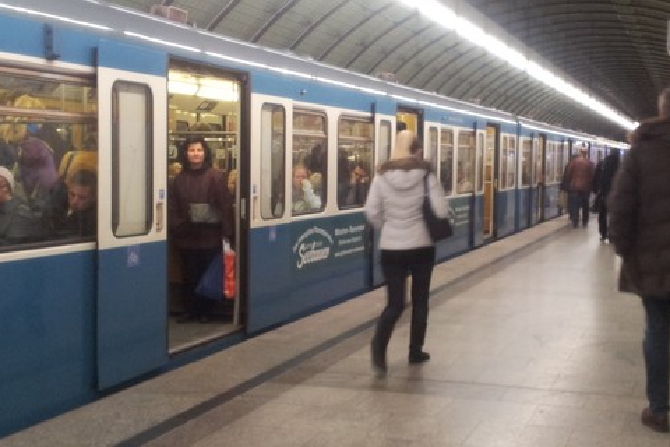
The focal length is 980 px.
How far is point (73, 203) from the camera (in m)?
5.53
